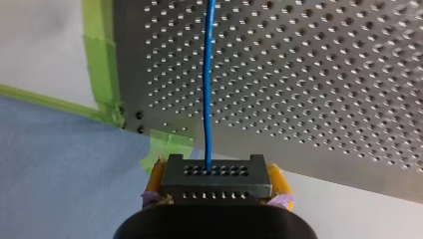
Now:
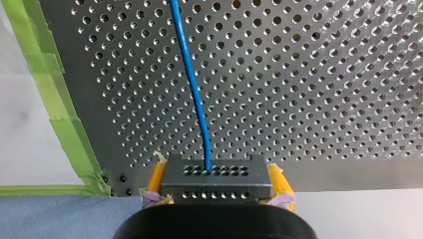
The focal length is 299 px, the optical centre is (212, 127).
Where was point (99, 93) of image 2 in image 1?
[142, 22]
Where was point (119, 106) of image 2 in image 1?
[158, 42]
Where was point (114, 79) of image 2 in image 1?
[162, 12]
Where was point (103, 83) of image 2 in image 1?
[150, 13]
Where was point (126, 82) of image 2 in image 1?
[174, 19]
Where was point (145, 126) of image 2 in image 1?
[177, 71]
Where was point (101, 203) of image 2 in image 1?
[107, 132]
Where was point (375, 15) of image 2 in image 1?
out of view
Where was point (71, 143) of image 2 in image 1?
[98, 66]
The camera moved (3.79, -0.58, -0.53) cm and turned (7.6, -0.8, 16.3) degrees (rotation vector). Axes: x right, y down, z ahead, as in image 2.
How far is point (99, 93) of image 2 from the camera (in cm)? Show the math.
Match in image 1: (142, 22)
Lens distortion: small
Without the rotation = (142, 22) rotated by (-7.6, 0.8, -16.3) degrees = (128, 87)
Disparity in x = 128 - 99 = 29 px
Pixels from centre = 128 - 212 = -84 px
Depth = (focal length * move right - pixels from centre * move ahead) / disparity = (299 * 3.79 - (-84) * (-0.53)) / 29 = (1133.21 - 44.52) / 29 = 1088.69 / 29 = 37.5 cm
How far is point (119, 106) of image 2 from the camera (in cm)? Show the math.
Match in image 1: (158, 42)
Lens distortion: small
Without the rotation = (158, 42) rotated by (-7.6, 0.8, -16.3) degrees = (148, 100)
Disparity in x = 148 - 119 = 29 px
Pixels from centre = 148 - 212 = -64 px
Depth = (focal length * move right - pixels from centre * move ahead) / disparity = (299 * 3.79 - (-64) * (-0.53)) / 29 = (1133.21 - 33.92) / 29 = 1099.29 / 29 = 37.9 cm
